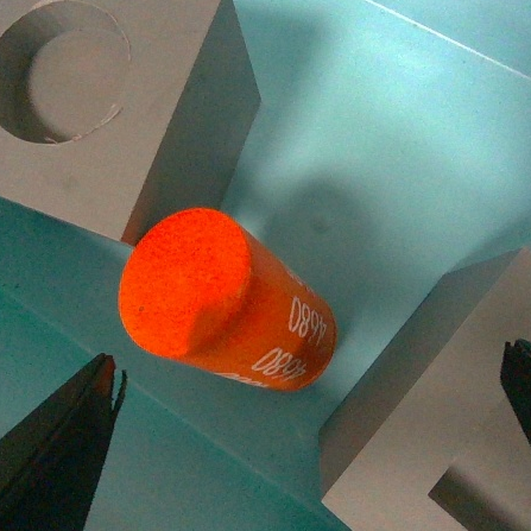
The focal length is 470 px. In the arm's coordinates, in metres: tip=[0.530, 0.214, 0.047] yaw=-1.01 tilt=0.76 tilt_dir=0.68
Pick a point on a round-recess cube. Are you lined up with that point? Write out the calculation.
Round-recess cube: at (87, 93)
Going straight down, the gripper lands at: (294, 358)
Offset right in the picture ≈ -0.071 m
Offset up in the picture ≈ 0.090 m
Picture right, in the arm's axes = (cos(yaw), sin(yaw)) = (cos(-1.01), sin(-1.01)) = (0.532, -0.847)
Picture up, in the arm's axes = (-sin(yaw), cos(yaw)) = (0.847, 0.532)
Move = offset right · picture right + offset up · picture up = -0.071 · (0.532, -0.847) + 0.090 · (0.847, 0.532) = (0.038, 0.108) m
Target = tip + move = (0.530, 0.214) + (0.038, 0.108) = (0.568, 0.322) m
Length of the move = √(0.038² + 0.108²) = 0.114 m
Lined up (within 0.02 m)? 0.114 ≥ 0.02, so no
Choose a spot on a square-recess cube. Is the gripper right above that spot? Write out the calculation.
Square-recess cube: at (466, 390)
Going straight down, the gripper lands at: (294, 358)
Offset right in the picture ≈ 0.046 m
Offset up in the picture ≈ -0.008 m
Picture right, in the arm's axes = (cos(yaw), sin(yaw)) = (cos(-1.01), sin(-1.01)) = (0.532, -0.847)
Picture up, in the arm's axes = (-sin(yaw), cos(yaw)) = (0.847, 0.532)
Move = offset right · picture right + offset up · picture up = 0.046 · (0.532, -0.847) + (-0.008) · (0.847, 0.532) = (0.018, -0.043) m
Target = tip + move = (0.530, 0.214) + (0.018, -0.043) = (0.548, 0.171) m
Length of the move = √(0.018² + (-0.043)²) = 0.047 m
Lined up (within 0.02 m)? 0.047 ≥ 0.02, so no
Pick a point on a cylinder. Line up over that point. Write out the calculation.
Cylinder: at (222, 305)
Going straight down, the gripper lands at: (294, 358)
Offset right in the picture ≈ -0.016 m
Offset up in the picture ≈ 0.011 m
Picture right, in the arm's axes = (cos(yaw), sin(yaw)) = (cos(-1.01), sin(-1.01)) = (0.532, -0.847)
Picture up, in the arm's axes = (-sin(yaw), cos(yaw)) = (0.847, 0.532)
Move = offset right · picture right + offset up · picture up = -0.016 · (0.532, -0.847) + 0.011 · (0.847, 0.532) = (0.001, 0.019) m
Target = tip + move = (0.530, 0.214) + (0.001, 0.019) = (0.531, 0.233) m
Length of the move = √(0.001² + 0.019²) = 0.019 m
Lined up before the move (within 0.02 m)? 0.019 < 0.02, so yes
